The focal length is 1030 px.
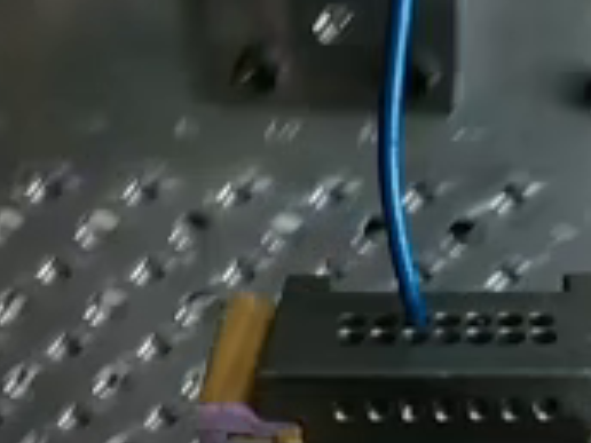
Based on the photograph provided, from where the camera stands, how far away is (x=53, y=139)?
22.6cm

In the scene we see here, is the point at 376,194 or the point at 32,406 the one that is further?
the point at 32,406

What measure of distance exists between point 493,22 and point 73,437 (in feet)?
0.460

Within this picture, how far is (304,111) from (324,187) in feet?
0.066

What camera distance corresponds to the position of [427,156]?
22.1 cm

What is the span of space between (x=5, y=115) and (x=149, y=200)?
34 millimetres

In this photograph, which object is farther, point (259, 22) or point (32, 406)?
point (32, 406)

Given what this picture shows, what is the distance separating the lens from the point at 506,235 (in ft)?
0.745

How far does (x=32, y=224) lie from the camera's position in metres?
0.235

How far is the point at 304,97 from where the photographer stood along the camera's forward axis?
21.1cm

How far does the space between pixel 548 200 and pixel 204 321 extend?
0.083 metres

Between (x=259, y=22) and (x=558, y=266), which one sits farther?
(x=558, y=266)

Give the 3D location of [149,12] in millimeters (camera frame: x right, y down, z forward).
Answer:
(-29, -42, 212)

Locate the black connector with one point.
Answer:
(444, 365)

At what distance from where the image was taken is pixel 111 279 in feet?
0.785

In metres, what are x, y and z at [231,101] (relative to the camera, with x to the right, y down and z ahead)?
(-0.013, -0.025, 0.213)

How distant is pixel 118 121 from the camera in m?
0.223

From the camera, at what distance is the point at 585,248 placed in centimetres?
22.7
